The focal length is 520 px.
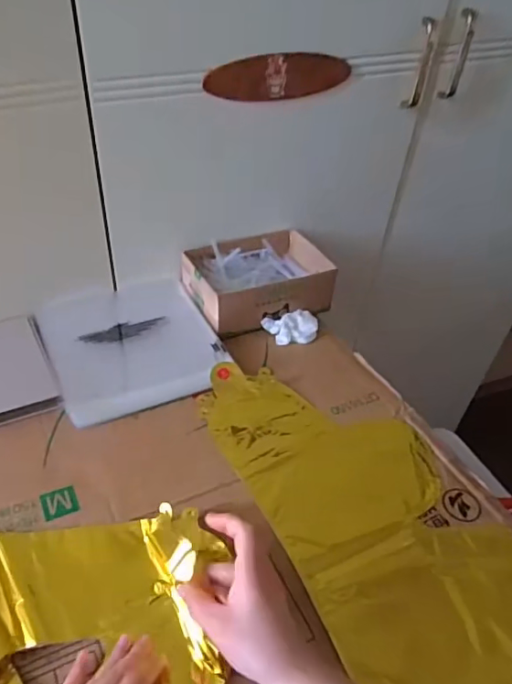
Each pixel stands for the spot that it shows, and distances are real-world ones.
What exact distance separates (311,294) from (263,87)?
0.850ft

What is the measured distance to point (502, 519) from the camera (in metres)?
0.523

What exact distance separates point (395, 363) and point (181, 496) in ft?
4.193

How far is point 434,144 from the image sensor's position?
5.090ft

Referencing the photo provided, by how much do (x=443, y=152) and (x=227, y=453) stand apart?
129.6 centimetres

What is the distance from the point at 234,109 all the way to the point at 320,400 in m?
0.422

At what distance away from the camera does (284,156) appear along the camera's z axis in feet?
2.660

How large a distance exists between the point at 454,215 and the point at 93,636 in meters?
1.440

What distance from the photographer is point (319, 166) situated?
2.719 ft

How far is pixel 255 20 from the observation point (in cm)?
71.5

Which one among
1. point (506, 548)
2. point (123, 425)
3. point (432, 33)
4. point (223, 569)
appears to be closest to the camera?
point (223, 569)

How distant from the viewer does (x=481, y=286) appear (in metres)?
1.423

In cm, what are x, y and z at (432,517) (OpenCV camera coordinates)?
(17.6, 17.8, 52.0)

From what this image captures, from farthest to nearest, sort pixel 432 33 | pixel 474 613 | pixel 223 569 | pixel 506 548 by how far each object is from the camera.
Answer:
pixel 432 33, pixel 506 548, pixel 474 613, pixel 223 569

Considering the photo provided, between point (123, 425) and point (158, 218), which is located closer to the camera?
point (123, 425)

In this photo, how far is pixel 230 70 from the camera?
0.633 metres

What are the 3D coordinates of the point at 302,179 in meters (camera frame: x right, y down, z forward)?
(0.069, -0.246, 0.834)

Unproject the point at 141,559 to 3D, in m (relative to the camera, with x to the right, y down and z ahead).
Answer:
(-0.104, 0.198, 0.451)

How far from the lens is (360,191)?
85.2cm

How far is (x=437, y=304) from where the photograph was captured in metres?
1.557

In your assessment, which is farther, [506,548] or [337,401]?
[337,401]

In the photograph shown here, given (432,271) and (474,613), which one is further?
(432,271)

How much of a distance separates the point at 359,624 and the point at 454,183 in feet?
4.466
